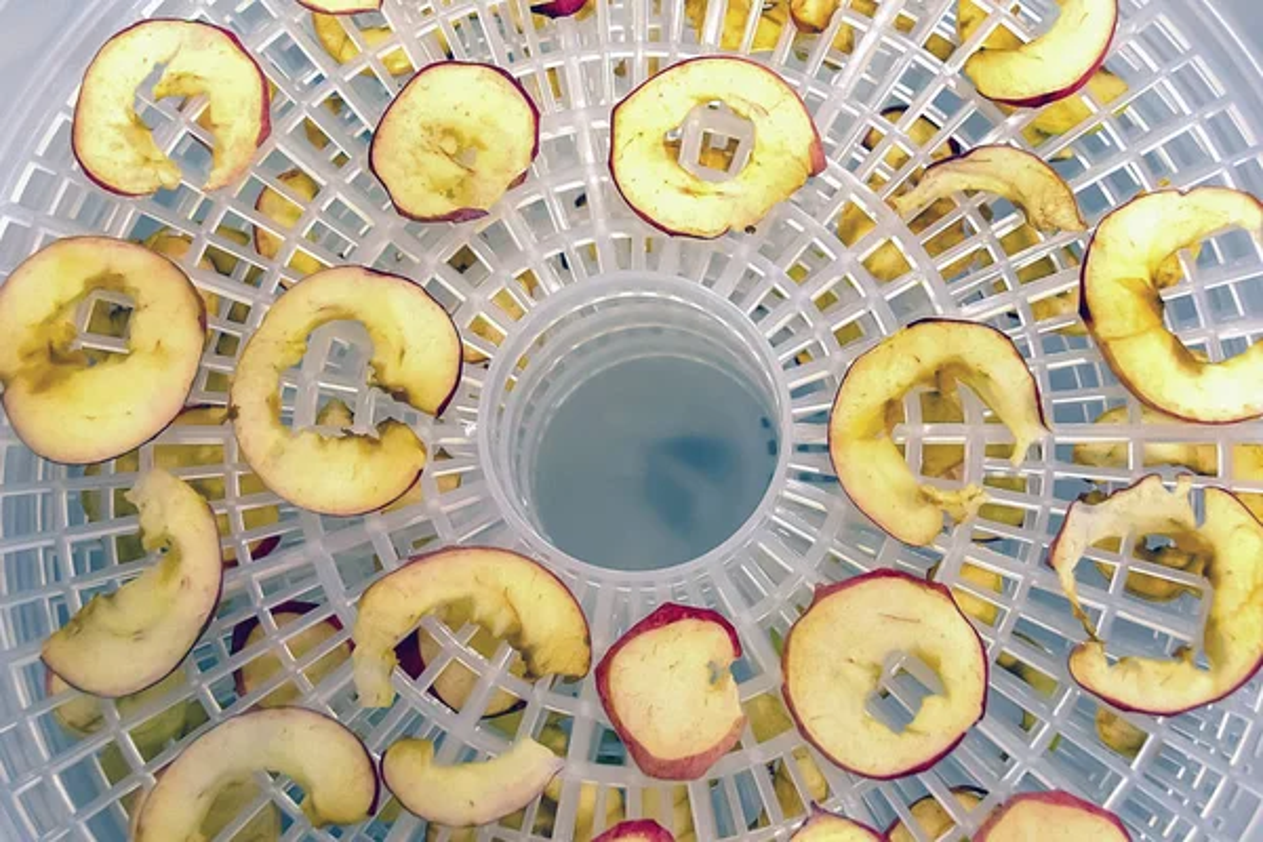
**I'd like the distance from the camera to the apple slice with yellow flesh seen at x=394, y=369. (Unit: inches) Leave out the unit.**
19

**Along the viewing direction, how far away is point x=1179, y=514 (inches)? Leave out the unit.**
18

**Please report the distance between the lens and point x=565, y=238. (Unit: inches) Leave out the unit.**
20

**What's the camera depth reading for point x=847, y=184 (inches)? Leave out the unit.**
20

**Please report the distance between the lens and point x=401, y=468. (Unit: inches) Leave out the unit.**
19

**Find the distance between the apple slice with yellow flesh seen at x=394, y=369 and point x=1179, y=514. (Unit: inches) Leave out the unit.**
8

